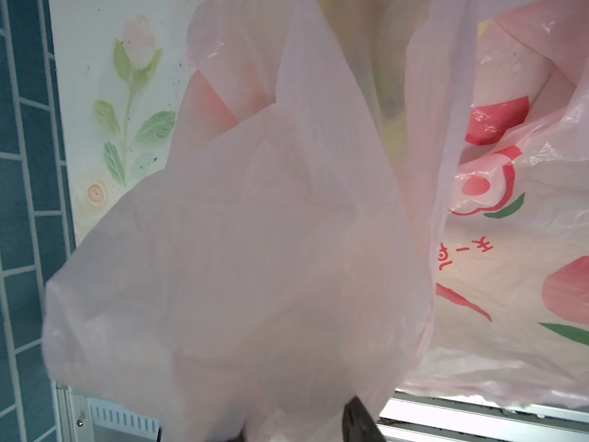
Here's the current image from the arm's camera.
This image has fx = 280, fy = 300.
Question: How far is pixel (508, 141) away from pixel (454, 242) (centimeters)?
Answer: ~8.0 centimeters

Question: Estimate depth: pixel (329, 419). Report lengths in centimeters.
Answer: ~9.7 centimeters

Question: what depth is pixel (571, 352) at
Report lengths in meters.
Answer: ~0.218 meters

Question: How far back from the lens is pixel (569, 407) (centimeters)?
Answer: ~22.6 centimeters

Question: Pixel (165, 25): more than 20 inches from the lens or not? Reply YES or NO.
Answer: NO

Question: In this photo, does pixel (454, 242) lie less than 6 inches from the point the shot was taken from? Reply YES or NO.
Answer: NO

